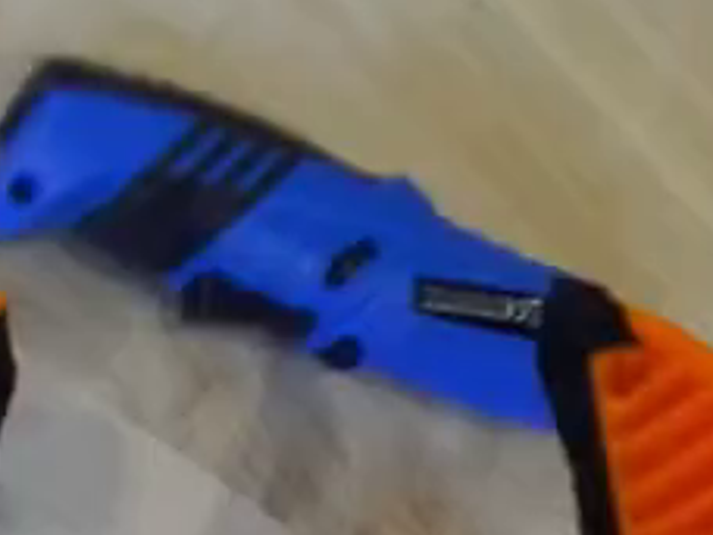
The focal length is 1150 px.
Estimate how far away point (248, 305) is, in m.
0.276
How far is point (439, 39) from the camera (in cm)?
35.6
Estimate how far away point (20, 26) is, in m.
0.285
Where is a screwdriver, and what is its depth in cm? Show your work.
Position in the image: (295, 258)
Edge pixels: (264, 332), (327, 159)
Span in the image = sqrt((327 - 264)^2 + (332 - 159)^2) = 184 px
Actual span ≈ 4.5 cm
Distance = focal length * actual span / span in the image = 1150 * 4.5 / 184 = 28.1 cm
